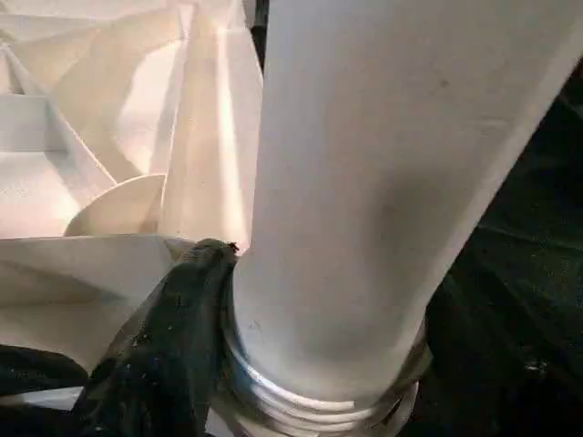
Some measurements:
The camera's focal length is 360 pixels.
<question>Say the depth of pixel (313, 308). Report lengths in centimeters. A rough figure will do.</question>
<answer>It's 6 centimetres away.</answer>
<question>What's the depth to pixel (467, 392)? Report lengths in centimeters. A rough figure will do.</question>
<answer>7 centimetres, roughly.</answer>
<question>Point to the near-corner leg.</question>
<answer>(364, 182)</answer>
